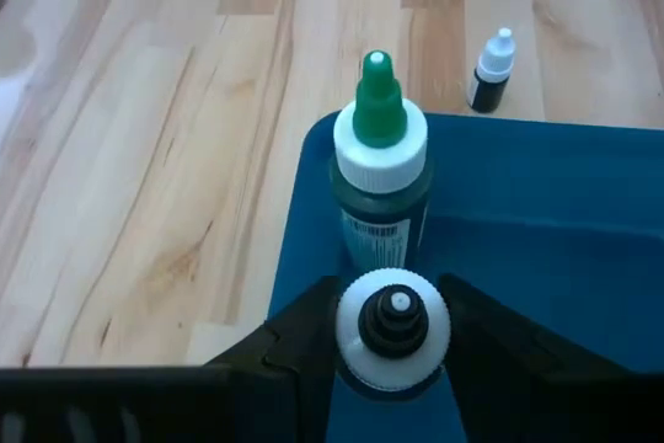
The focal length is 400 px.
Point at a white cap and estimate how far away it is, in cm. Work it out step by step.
Pixel: (355, 332)
Endpoints: (393, 268), (393, 390)
Apparent span = 390 - 268 = 122 px
Physical span ≈ 2.7 cm
Depth = focal length × physical span / apparent span = 400 × 2.7 / 122 = 8.9 cm
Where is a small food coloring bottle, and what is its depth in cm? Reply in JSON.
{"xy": [392, 326], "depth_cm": 8.3}
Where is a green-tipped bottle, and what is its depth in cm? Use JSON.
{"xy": [379, 160], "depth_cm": 10.8}
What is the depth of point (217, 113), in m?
0.246
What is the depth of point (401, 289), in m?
0.087
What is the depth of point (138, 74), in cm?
26.5
